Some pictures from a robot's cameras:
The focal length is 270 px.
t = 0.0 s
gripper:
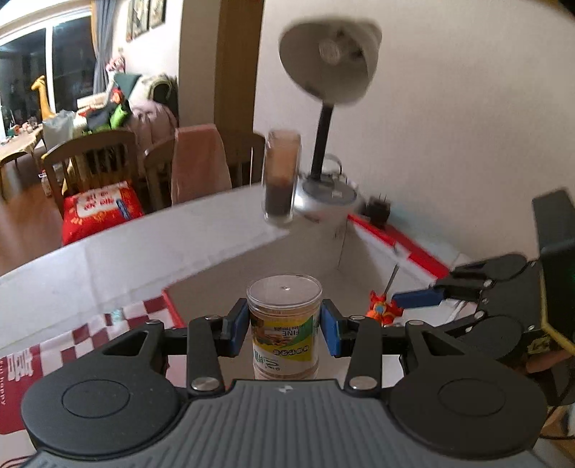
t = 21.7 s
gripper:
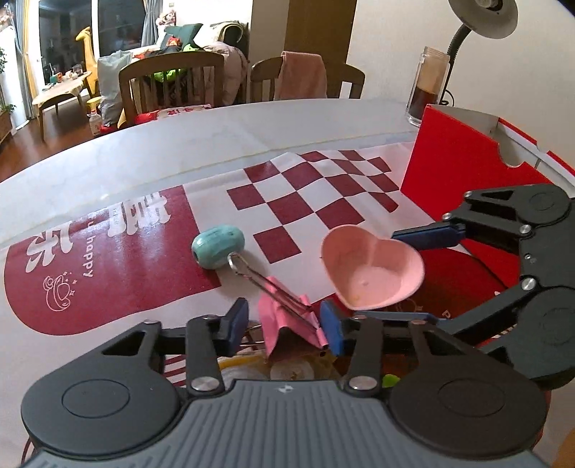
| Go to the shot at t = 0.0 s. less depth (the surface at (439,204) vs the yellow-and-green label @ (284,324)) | yellow-and-green label @ (284,324) |
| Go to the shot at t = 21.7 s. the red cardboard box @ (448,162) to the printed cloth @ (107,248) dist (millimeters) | 319 |
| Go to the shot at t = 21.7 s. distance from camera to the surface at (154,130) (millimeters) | 344 |
